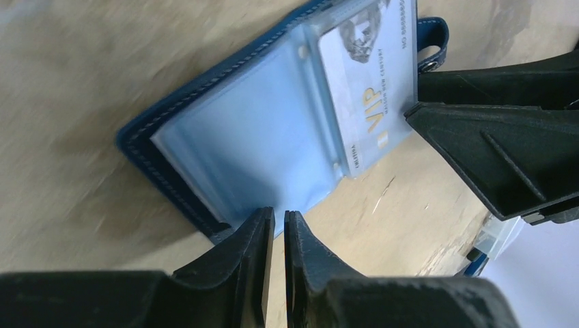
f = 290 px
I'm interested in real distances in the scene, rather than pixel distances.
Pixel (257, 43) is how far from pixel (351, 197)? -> 13.2 centimeters
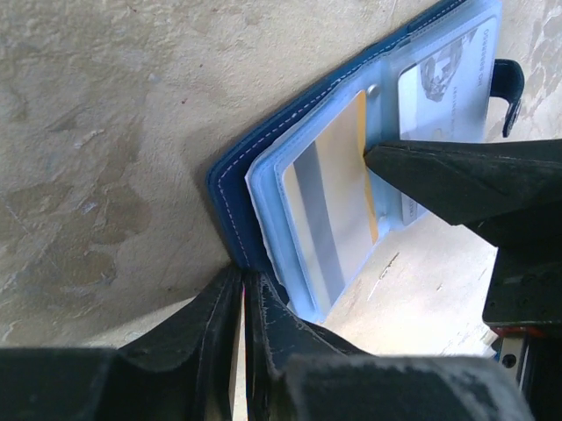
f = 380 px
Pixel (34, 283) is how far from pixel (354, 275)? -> 13.7 centimeters
